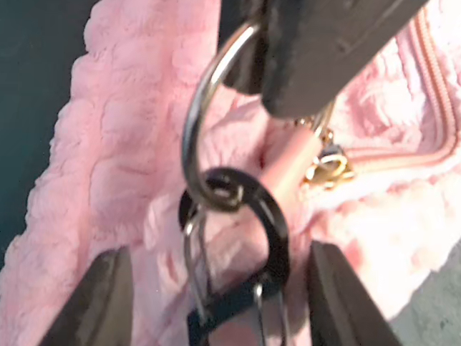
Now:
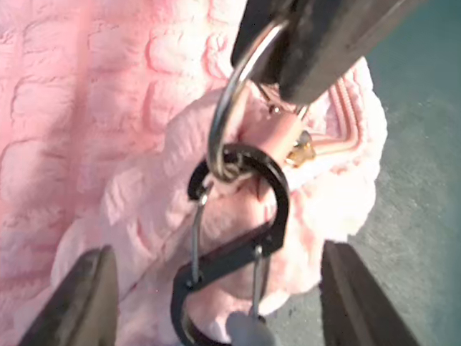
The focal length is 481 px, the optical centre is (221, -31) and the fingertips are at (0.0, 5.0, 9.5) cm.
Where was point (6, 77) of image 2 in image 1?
[97, 94]
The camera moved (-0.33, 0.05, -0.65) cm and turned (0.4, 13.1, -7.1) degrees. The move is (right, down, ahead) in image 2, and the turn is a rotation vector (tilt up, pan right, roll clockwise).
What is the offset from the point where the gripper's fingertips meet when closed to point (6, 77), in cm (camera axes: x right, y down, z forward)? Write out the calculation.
Same point in image 1: (97, 94)
Lens distortion: small, but non-square pixels can throw off triangulation
Estimated depth ≈ 18.7 cm
Right of the camera ≈ -8.3 cm
Down from the camera ≈ 3.9 cm
From the fingertips = (right, down, depth) - fingertips = (-8.3, 3.9, 18.7) - (0.0, 5.0, 9.5) = (-8.3, -1.1, 9.2) cm
Between the fingers? no
